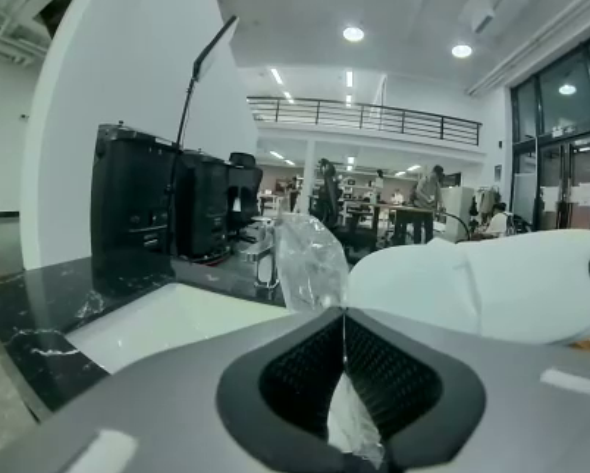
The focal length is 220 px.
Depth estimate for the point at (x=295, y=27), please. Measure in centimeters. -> Roughly 443.7 cm
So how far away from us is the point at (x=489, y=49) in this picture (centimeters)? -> Roughly 292.2 cm
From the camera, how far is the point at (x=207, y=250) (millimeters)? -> Roughly 2079 mm
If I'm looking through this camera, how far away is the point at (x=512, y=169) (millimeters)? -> Roughly 3825 mm
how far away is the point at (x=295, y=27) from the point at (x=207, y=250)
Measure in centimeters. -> Roughly 618.7 cm
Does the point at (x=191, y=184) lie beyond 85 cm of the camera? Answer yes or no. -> Yes
